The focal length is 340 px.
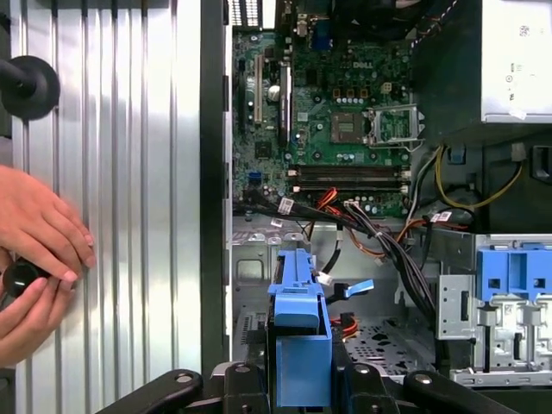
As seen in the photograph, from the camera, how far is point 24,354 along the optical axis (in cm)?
41.5

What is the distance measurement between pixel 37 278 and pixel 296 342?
40.6cm

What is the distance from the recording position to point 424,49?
424 mm

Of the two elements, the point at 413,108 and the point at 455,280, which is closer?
the point at 455,280

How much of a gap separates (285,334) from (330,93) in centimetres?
38.3

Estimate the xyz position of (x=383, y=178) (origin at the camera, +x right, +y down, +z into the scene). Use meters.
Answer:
(0.142, -0.041, 0.447)

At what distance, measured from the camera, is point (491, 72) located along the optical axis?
0.318 meters

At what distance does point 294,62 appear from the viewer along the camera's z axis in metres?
0.447

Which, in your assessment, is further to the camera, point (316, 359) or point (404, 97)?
point (404, 97)

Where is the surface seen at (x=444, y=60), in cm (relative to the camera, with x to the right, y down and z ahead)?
(19.1, -16.8, 38.0)

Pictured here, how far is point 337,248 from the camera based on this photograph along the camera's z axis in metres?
0.411

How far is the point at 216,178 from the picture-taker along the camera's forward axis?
292 mm

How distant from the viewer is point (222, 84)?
0.950 ft

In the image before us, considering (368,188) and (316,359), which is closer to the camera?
(316,359)

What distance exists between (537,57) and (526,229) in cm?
18.4

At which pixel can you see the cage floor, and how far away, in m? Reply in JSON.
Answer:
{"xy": [379, 341], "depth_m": 0.416}

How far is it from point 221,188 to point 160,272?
228 mm

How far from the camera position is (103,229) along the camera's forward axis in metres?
0.461
